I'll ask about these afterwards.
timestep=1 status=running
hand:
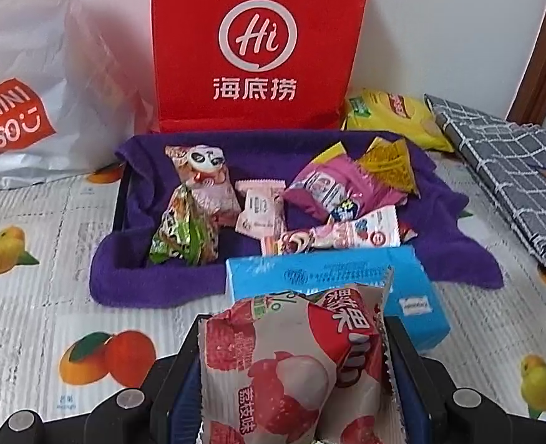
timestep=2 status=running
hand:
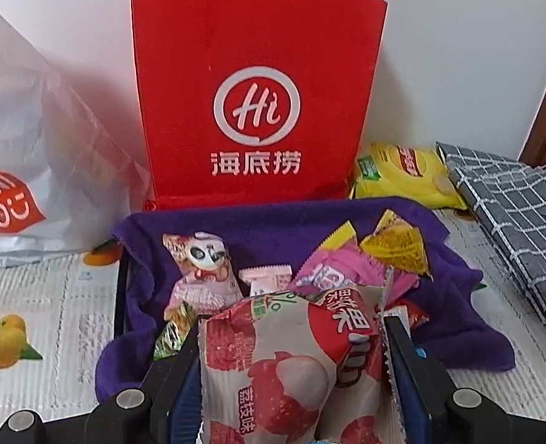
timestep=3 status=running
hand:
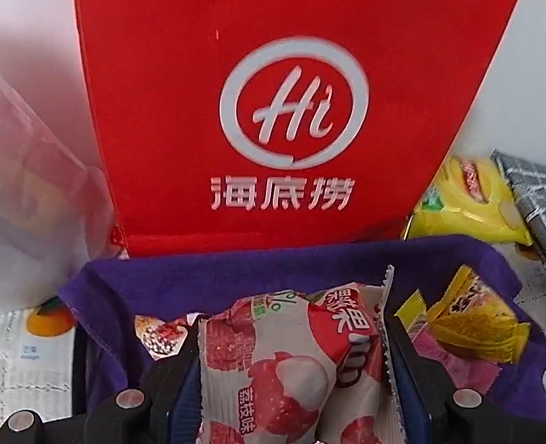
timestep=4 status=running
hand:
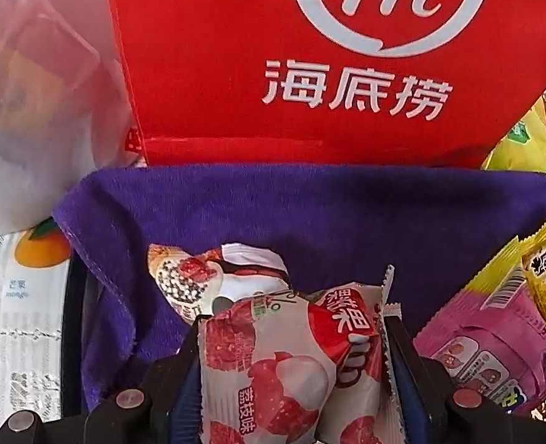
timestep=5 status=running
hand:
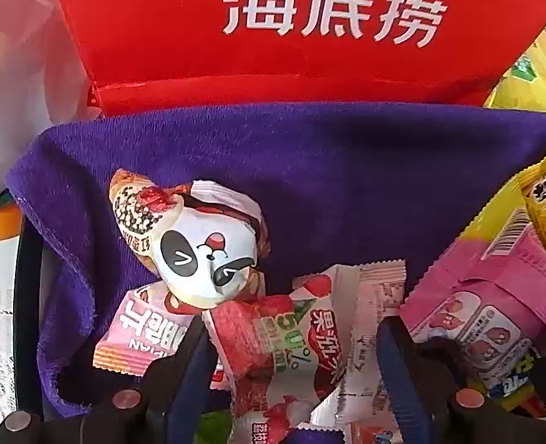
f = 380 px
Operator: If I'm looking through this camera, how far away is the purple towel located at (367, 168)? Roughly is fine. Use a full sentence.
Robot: The estimated depth of the purple towel located at (367, 168) from the camera is 0.21 m.
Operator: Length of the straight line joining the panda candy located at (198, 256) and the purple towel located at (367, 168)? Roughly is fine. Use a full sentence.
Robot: A string stretched from the panda candy located at (198, 256) to the purple towel located at (367, 168) would measure 0.12 m.
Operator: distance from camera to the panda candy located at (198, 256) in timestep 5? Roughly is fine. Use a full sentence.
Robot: The panda candy located at (198, 256) in timestep 5 appears at a camera distance of 0.12 m.
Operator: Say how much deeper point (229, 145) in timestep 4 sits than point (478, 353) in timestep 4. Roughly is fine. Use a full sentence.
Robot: Along the viewing axis, point (229, 145) in timestep 4 lies beyond point (478, 353) in timestep 4 by 0.06 m.
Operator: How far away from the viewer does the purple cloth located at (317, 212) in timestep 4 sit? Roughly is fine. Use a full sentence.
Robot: The distance between the camera and the purple cloth located at (317, 212) in timestep 4 comes out to 0.23 m.
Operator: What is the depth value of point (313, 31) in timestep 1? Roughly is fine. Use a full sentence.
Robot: The distance between the camera and point (313, 31) in timestep 1 comes out to 0.38 m.
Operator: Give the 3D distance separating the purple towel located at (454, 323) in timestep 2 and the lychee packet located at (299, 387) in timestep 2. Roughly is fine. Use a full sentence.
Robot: From the purple towel located at (454, 323) in timestep 2 to the lychee packet located at (299, 387) in timestep 2 it is 0.30 m.
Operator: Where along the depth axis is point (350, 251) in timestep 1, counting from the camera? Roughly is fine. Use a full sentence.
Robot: The range from the camera to point (350, 251) in timestep 1 is 0.29 m.
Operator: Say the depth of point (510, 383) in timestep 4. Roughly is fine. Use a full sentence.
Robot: By my estimate, point (510, 383) in timestep 4 is 0.14 m from the camera.
